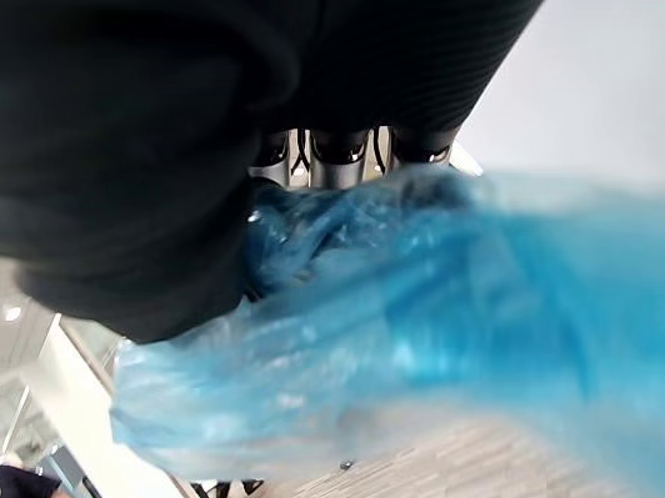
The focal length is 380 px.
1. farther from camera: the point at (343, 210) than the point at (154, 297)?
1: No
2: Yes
2
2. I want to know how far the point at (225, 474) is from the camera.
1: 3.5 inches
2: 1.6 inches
1
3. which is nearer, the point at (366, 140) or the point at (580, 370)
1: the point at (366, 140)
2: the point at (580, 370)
2
